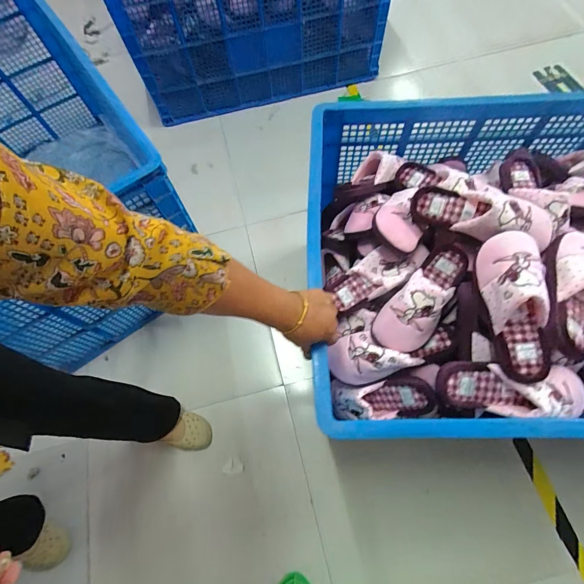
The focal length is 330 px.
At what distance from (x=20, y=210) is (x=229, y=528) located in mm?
1007

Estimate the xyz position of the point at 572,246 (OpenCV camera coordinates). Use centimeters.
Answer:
(47.6, -7.7, 56.2)

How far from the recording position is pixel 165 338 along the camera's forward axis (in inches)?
42.56

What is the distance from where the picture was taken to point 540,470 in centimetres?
86.0

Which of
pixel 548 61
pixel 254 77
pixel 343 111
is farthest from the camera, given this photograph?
pixel 548 61

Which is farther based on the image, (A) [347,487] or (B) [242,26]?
(B) [242,26]

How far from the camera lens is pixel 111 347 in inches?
42.20

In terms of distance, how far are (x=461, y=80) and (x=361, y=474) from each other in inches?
67.87

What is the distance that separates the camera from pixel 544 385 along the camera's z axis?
0.517m

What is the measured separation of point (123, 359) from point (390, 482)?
88.7cm

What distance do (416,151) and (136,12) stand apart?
0.961 meters

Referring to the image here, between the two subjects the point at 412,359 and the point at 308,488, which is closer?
the point at 412,359

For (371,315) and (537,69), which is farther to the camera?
(537,69)

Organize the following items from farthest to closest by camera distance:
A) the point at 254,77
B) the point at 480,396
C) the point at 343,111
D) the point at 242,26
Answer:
the point at 254,77
the point at 242,26
the point at 343,111
the point at 480,396

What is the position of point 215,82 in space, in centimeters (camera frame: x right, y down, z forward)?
(-29.9, -81.9, 129.6)

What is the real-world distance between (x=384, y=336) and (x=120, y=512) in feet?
2.895

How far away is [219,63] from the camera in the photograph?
1238 millimetres

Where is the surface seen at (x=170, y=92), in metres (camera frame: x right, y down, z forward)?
(-0.449, -0.739, 1.226)

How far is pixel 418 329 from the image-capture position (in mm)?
595

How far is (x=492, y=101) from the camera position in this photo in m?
0.694

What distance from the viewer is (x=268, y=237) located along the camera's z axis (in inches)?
48.08

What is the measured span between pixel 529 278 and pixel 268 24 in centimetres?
124.1

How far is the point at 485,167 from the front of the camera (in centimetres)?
85.5
